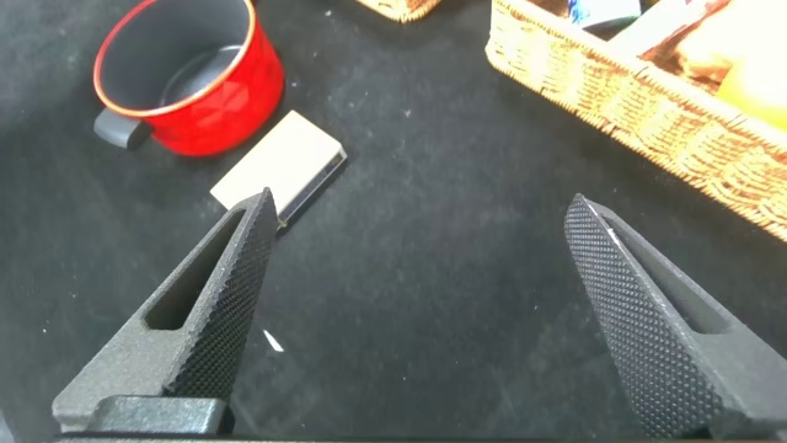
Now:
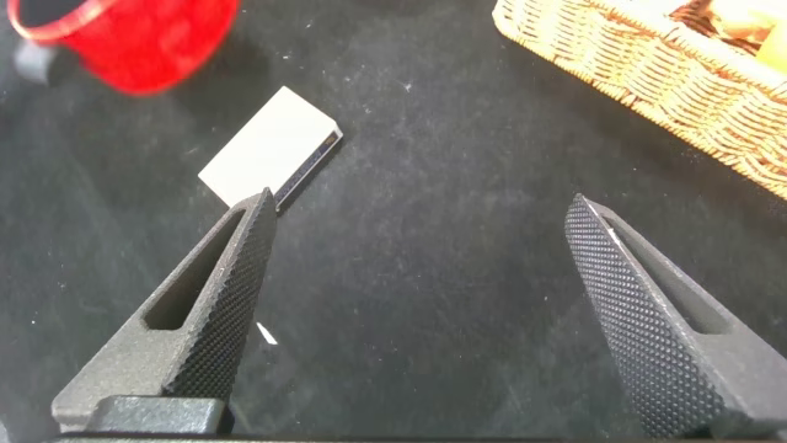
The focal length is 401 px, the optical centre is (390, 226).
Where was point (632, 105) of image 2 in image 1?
[611, 133]
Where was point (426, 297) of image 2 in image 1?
[424, 306]
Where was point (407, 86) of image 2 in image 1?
[407, 113]
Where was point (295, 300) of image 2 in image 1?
[301, 310]
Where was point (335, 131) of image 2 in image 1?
[339, 152]
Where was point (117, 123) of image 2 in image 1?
hidden
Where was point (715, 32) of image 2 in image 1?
[682, 71]
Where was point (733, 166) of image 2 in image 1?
[701, 189]
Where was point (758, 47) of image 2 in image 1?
[719, 84]
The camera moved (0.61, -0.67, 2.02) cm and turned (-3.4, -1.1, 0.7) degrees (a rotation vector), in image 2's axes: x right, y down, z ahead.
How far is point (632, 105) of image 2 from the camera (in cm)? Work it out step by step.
In image 1: (611, 133)
Lens distortion: small
Corrected for the turn = (611, 133) rotated by (3.4, 1.1, -0.7) degrees = (623, 104)
Disparity in x = 623 − 632 = -9 px, too small to triangulate
Estimated depth ≈ 25.9 cm
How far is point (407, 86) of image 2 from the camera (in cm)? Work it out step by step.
In image 1: (407, 113)
Lens distortion: small
Corrected for the turn = (407, 113) rotated by (3.4, 1.1, -0.7) degrees = (414, 86)
Disparity in x = 414 − 407 = 7 px, too small to triangulate
Estimated depth ≈ 30.6 cm
